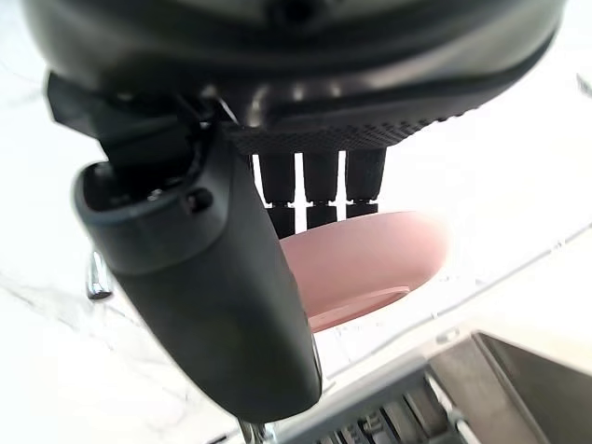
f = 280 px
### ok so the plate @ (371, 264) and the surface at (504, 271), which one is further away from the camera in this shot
The surface at (504, 271).

